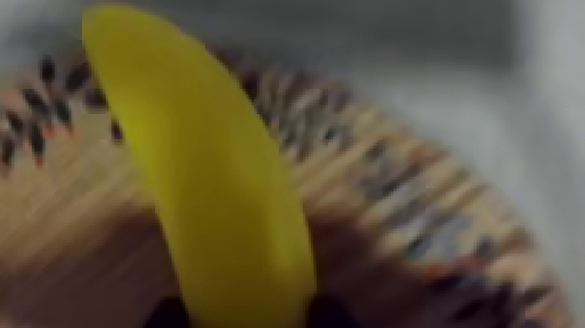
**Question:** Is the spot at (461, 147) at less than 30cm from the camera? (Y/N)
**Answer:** Y

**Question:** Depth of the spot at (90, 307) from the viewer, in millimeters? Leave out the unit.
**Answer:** 170

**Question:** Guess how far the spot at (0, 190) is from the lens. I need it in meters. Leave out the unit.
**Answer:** 0.165

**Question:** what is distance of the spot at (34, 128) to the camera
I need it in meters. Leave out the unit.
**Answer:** 0.163

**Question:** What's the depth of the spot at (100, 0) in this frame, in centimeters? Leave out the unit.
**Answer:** 17.0

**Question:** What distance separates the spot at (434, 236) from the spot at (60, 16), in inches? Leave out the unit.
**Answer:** 5.1

